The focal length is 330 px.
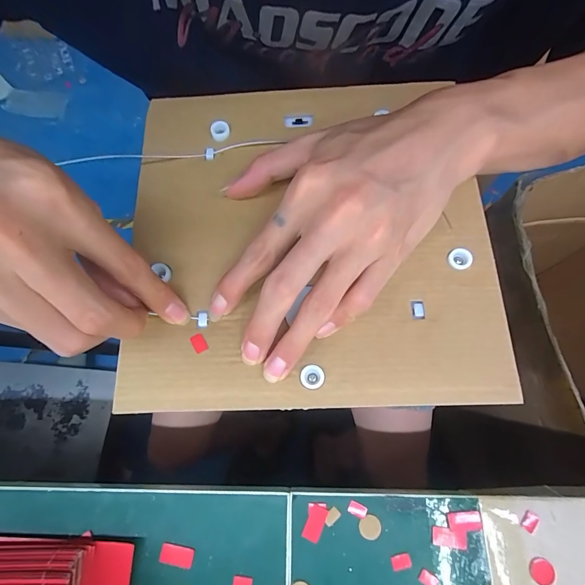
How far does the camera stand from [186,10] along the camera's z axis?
0.844 ft

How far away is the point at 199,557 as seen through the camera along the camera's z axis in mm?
190

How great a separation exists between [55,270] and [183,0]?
224 mm

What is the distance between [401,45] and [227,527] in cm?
36.4

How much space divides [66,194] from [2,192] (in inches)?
0.77

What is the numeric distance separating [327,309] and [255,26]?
8.53 inches

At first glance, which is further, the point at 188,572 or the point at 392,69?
the point at 392,69

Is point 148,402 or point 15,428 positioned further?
point 15,428

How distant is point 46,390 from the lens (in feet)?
2.764

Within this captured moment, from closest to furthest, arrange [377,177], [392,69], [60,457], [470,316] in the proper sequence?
[377,177] → [470,316] → [392,69] → [60,457]

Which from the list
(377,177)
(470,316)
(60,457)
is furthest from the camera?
(60,457)

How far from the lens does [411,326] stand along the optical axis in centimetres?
18.1

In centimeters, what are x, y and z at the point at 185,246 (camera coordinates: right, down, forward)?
(-6.6, -2.8, 20.7)

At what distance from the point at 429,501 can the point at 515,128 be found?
223mm

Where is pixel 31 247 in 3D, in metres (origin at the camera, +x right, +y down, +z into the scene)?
(-0.098, -0.016, 0.125)

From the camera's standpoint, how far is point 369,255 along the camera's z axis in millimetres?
165

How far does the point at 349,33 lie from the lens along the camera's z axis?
0.807 ft

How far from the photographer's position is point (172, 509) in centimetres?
20.0

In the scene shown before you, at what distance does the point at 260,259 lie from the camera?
0.581 ft

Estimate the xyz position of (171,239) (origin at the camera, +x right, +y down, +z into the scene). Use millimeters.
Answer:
(-75, -32, 207)

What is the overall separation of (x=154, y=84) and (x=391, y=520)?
383 millimetres

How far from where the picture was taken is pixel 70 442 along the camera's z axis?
783 millimetres
